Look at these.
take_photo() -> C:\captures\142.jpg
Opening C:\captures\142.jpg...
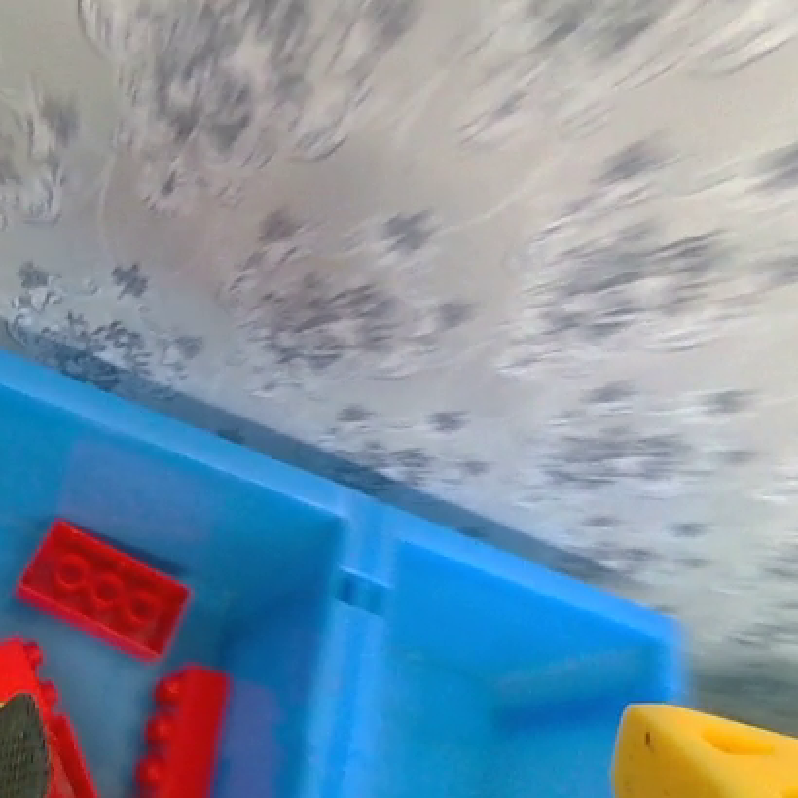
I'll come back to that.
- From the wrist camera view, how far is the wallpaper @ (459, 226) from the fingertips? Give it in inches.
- Roughly 5.7 inches
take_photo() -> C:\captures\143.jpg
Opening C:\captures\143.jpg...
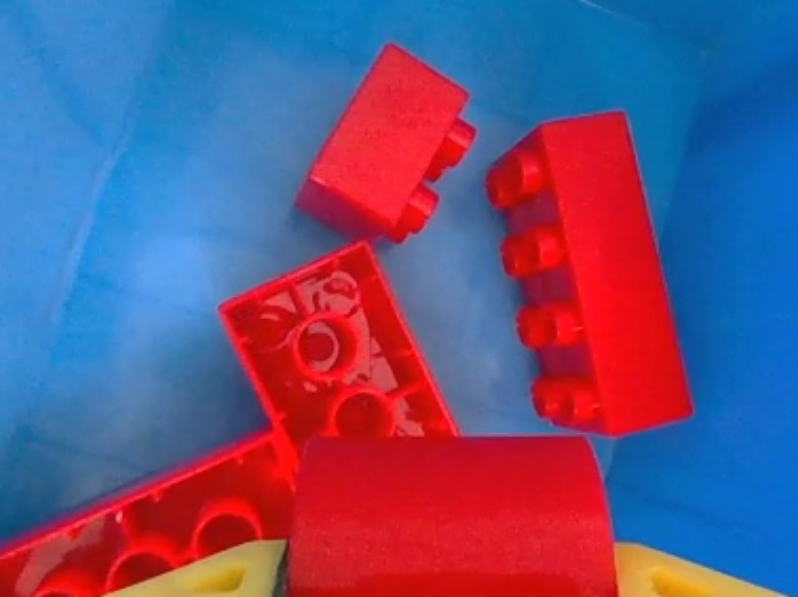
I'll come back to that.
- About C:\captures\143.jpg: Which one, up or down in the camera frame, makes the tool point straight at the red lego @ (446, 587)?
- Up
